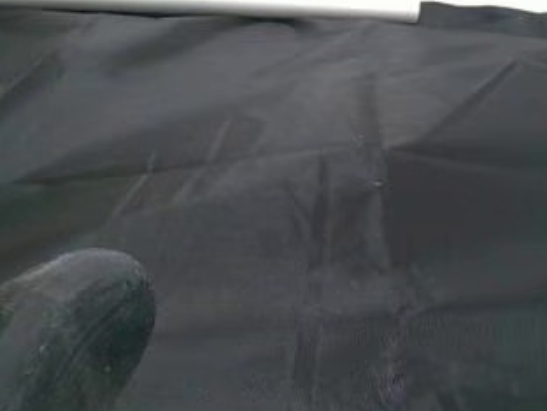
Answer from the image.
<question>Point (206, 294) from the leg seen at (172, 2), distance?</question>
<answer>About 358 mm</answer>
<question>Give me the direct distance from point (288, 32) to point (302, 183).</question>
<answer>About 234 mm</answer>
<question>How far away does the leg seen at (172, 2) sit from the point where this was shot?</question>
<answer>About 522 mm</answer>
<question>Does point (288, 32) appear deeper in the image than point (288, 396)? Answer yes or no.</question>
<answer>Yes</answer>
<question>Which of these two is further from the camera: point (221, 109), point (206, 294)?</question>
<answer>Point (221, 109)</answer>
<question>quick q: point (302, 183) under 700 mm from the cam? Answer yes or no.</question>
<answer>Yes</answer>
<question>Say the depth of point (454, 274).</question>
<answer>About 228 mm</answer>
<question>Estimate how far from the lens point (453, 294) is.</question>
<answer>About 218 mm</answer>
